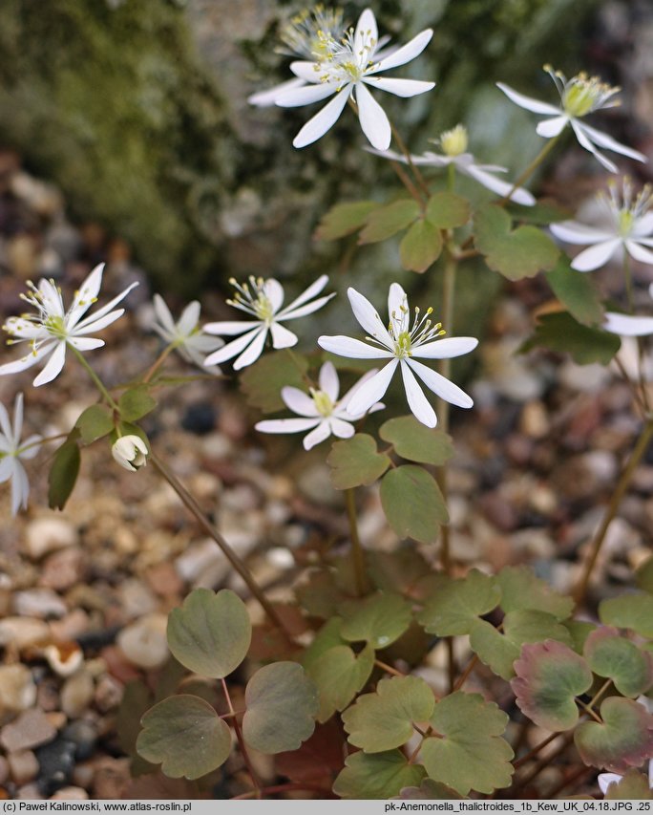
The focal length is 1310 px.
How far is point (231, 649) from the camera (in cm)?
17.0
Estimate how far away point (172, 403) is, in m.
0.254
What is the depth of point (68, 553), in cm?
22.3
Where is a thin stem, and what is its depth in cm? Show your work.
Location: (221, 542)
Edge pixels: (152, 454), (291, 639)
Size in the image = √((291 - 152)² + (639 - 454)²) = 231 px
True size ≈ 3.3 cm
Distance from the camera = focal length · true size / size in the image = 1310 · 3.3 / 231 = 18.7 cm
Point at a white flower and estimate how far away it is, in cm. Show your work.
Location: (463, 164)
Edge pixels: (368, 149), (534, 199)
Size in the image = √((534 - 368)² + (199 - 149)²) = 173 px
True size ≈ 2.6 cm
Distance from the camera = focal length · true size / size in the image = 1310 · 2.6 / 173 = 19.7 cm
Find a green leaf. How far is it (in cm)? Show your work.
Location: (469, 744)
Edge pixels: (456, 691), (479, 791)
Size in the image = √((479 - 456)² + (791 - 691)²) = 103 px
True size ≈ 1.3 cm
Distance from the camera = focal length · true size / size in the image = 1310 · 1.3 / 103 = 16.5 cm
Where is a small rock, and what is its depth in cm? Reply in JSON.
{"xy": [145, 641], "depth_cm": 21.1}
